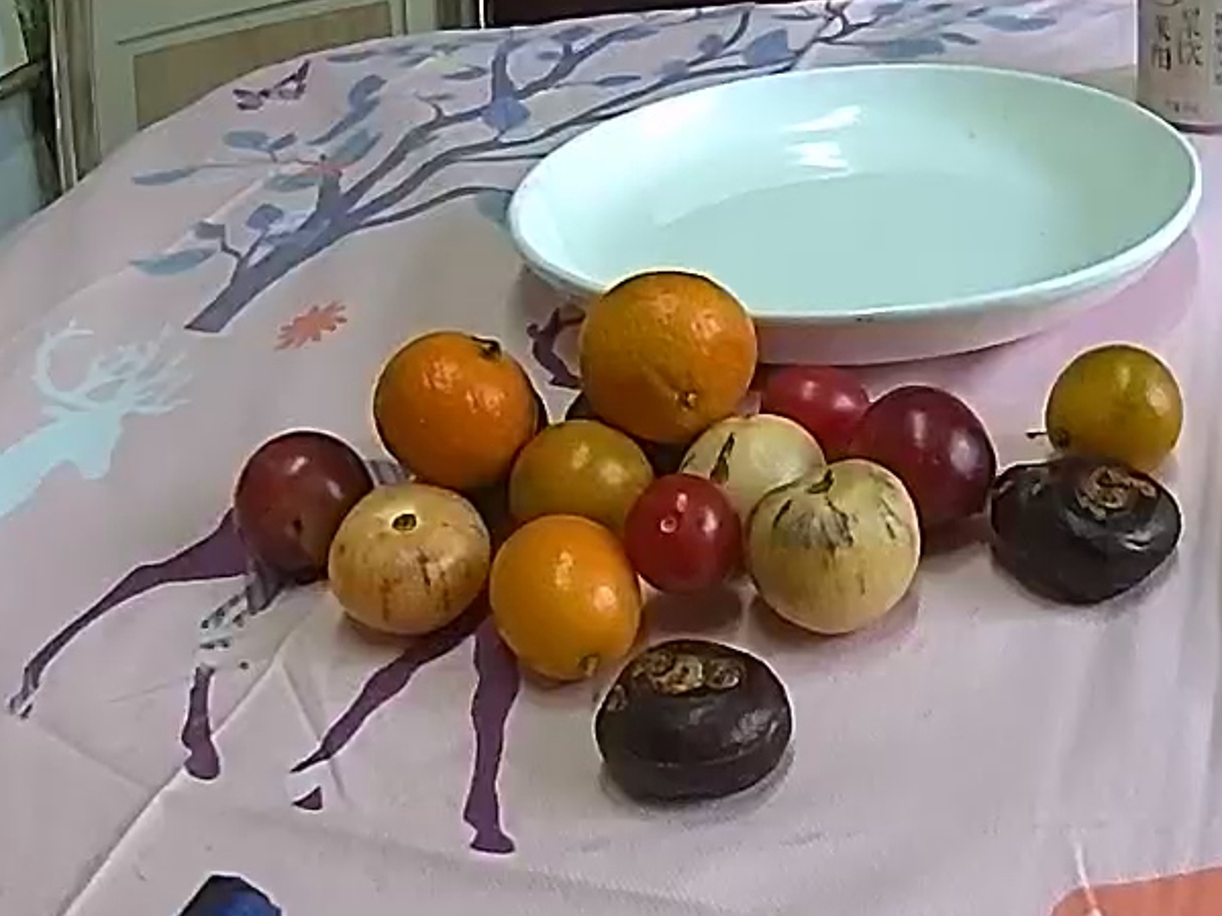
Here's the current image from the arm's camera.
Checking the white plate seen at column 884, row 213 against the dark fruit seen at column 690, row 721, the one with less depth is the dark fruit.
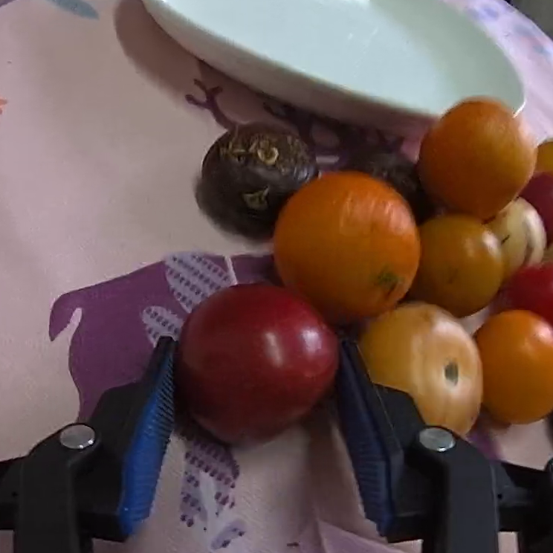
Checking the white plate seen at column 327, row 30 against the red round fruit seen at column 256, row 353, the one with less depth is the red round fruit.
